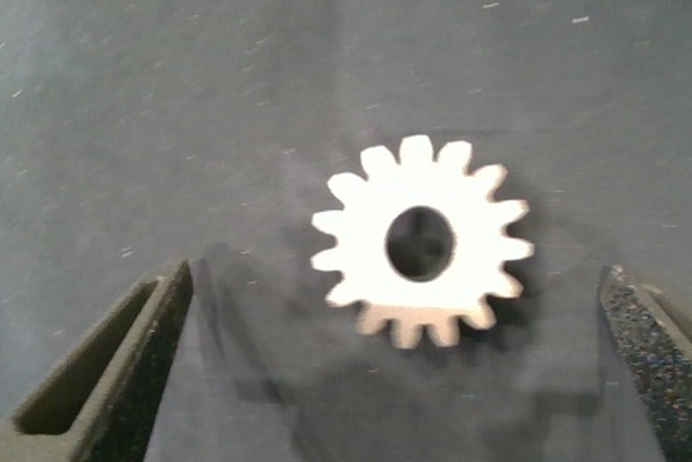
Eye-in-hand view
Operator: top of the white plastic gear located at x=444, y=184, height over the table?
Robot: Its top is 24 millimetres up.
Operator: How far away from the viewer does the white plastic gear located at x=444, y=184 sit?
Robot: About 107 millimetres from the camera.
